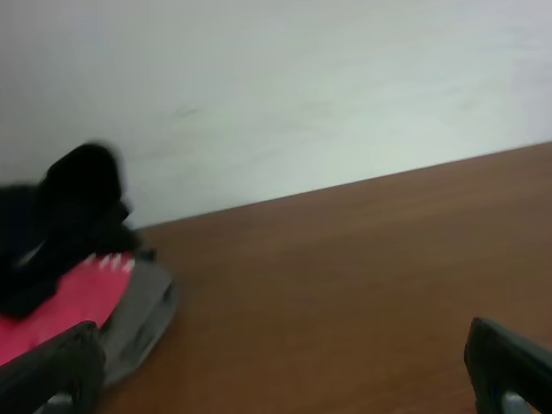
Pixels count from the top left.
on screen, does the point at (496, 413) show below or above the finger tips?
below
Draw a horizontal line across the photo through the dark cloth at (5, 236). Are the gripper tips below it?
yes
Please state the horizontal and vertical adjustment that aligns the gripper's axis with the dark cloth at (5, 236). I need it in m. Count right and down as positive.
[-0.227, 0.081]
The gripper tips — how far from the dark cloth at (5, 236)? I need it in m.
0.305
